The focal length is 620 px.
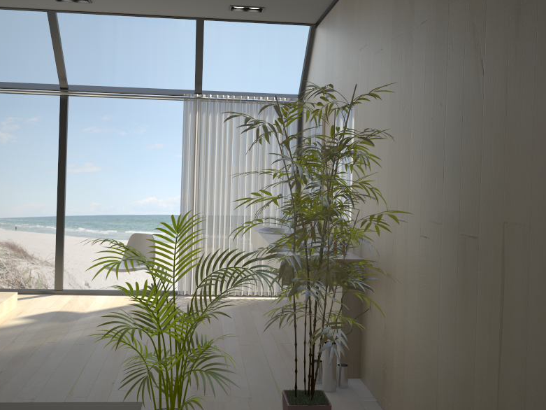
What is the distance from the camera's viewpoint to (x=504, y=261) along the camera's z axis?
220 centimetres

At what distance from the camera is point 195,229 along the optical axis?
6.43 m

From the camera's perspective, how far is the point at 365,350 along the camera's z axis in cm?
396

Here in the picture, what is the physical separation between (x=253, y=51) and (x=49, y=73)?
535 cm

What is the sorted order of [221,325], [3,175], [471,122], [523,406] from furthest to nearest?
1. [3,175]
2. [221,325]
3. [471,122]
4. [523,406]

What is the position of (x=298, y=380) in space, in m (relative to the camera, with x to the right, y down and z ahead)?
(0.16, 1.11, 4.01)

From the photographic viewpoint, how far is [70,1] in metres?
5.26

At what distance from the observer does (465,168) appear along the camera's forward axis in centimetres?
252

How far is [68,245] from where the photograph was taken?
635 inches

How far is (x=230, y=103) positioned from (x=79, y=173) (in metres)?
10.7

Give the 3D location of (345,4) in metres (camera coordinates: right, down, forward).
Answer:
(0.55, -1.54, 4.70)

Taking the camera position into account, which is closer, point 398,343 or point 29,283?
point 398,343

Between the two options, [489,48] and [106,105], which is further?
[106,105]

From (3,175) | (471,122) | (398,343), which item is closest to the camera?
(471,122)

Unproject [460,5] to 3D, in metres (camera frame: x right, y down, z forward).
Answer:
(0.79, -0.84, 2.59)

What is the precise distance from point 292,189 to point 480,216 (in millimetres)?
4146

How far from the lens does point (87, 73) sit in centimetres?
1600

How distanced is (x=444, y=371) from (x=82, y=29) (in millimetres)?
15321

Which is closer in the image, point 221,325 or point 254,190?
point 221,325

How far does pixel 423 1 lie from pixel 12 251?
1468cm

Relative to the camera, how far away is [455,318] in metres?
2.61

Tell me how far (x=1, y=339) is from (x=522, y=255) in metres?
3.95

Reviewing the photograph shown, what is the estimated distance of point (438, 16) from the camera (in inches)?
111
